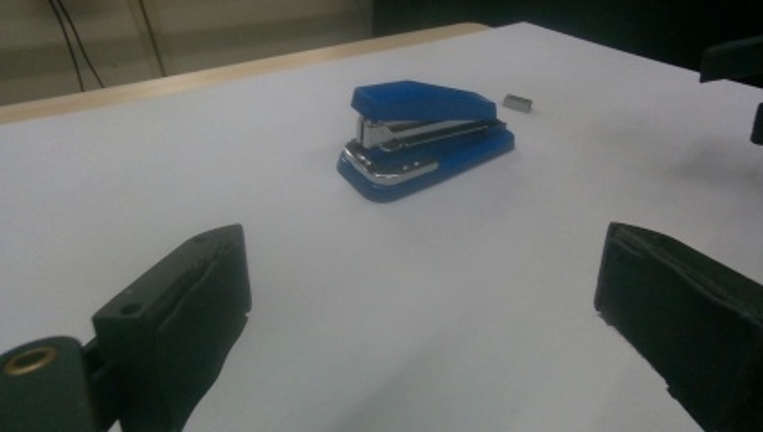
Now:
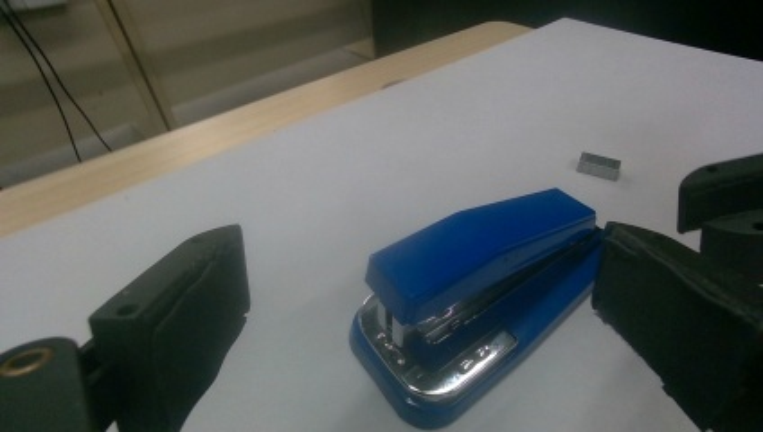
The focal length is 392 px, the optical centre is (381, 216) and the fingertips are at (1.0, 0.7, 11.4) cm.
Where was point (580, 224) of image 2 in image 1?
[483, 106]
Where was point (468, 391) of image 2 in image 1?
[405, 183]
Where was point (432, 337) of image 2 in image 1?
[386, 148]
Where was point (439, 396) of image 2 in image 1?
[386, 181]
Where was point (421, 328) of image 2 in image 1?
[380, 143]
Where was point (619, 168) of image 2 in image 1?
[531, 105]
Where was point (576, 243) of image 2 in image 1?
[482, 124]
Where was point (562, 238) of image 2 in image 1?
[471, 112]
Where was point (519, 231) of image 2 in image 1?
[441, 95]
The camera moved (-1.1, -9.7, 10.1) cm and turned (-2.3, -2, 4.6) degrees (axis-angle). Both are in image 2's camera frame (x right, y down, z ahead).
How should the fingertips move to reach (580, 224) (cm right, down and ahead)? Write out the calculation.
Same point in image 1: (483, 106)
Lens distortion: small
Corrected for the turn = (483, 106) rotated by (2.3, 2, -4.6) degrees = (489, 79)
Parallax in y = 79 - 224 = -145 px
Pixels from centre = 79 - 216 = -137 px
Depth = (focal length × move down - pixels from centre × move ahead) / parallax = (392 × (-9.7) - (-137) × 10.1) / (-145) = (-3802.4 - (-1383.7)) / (-145) = -2418.7 / (-145) = 16.7 cm
Right of the camera = (x - centre x) × depth / focal length = (580 - 381) × 16.7 / 392 = 8.5 cm
Down from the camera = (y - centre y) × depth / focal length = (224 - 216) × 16.7 / 392 = 0.3 cm
Offset = (right, down, depth) - fingertips = (8.5, 0.3, 16.7) - (1.0, 0.7, 11.4) = (7.5, -0.4, 5.3) cm
Between the fingers? no
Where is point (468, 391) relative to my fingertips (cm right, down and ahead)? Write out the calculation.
Same point in image 1: (405, 183)
Lens distortion: small
Corrected for the turn = (405, 183) rotated by (2.3, 2, -4.6) degrees = (416, 165)
Parallax in y = 165 - 391 = -226 px
Pixels from centre = 165 - 216 = -51 px
Depth = (focal length × move down - pixels from centre × move ahead) / parallax = (392 × (-9.7) - (-51) × 10.1) / (-226) = (-3802.4 - (-515.1)) / (-226) = -3287.3 / (-226) = 14.5 cm
Right of the camera = (x - centre x) × depth / focal length = (468 - 381) × 14.5 / 392 = 3.2 cm
Down from the camera = (y - centre y) × depth / focal length = (391 - 216) × 14.5 / 392 = 6.5 cm
Offset = (right, down, depth) - fingertips = (3.2, 6.5, 14.5) - (1.0, 0.7, 11.4) = (2.2, 5.8, 3.1) cm
Between the fingers? no
